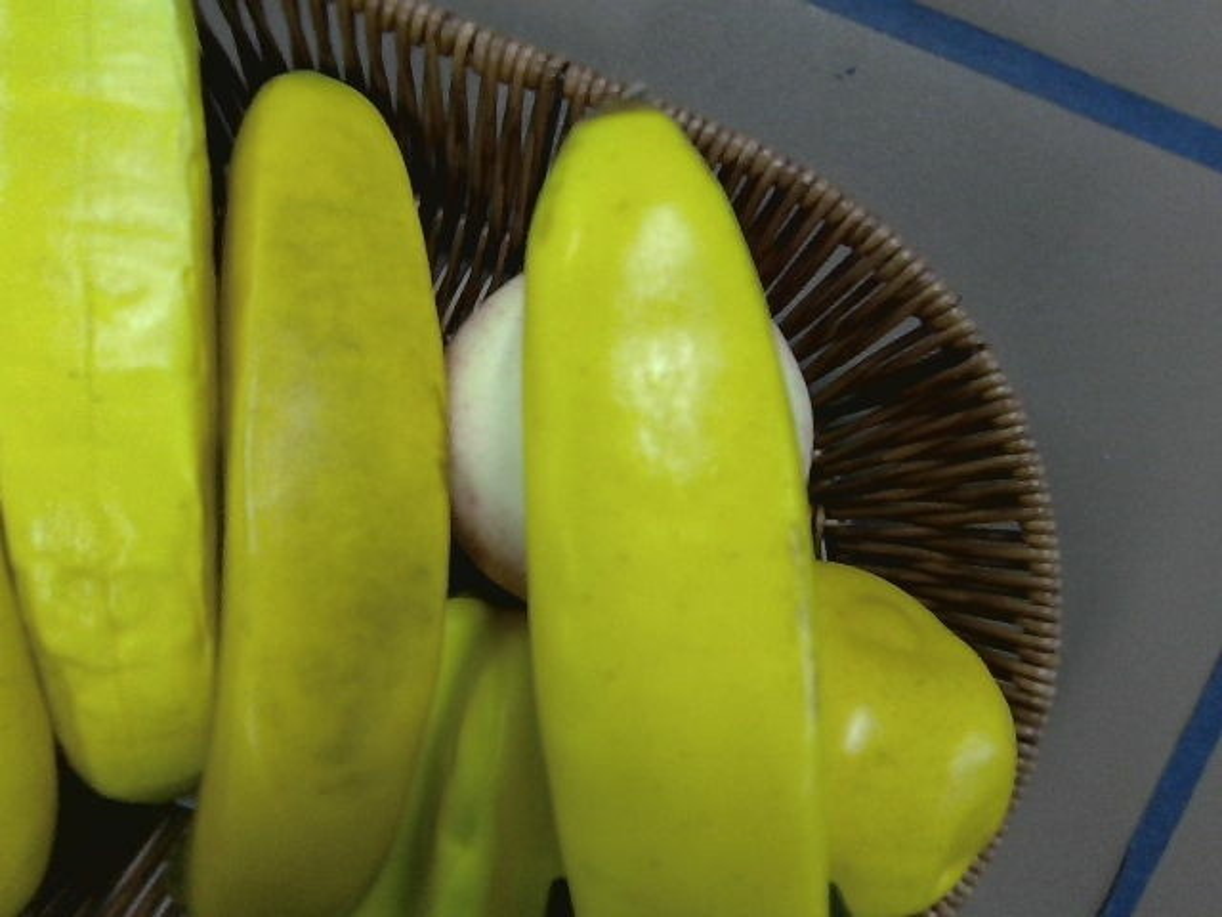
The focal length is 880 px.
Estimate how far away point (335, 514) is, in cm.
15.0
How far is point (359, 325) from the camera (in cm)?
16.2
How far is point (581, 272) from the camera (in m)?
0.12
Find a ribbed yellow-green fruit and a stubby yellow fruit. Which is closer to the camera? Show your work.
Ribbed yellow-green fruit: at (337, 507), depth ≈ 15.1 cm
Stubby yellow fruit: at (669, 530), depth ≈ 11.8 cm
Compare the depths: 11.8 < 15.1
Closer: stubby yellow fruit
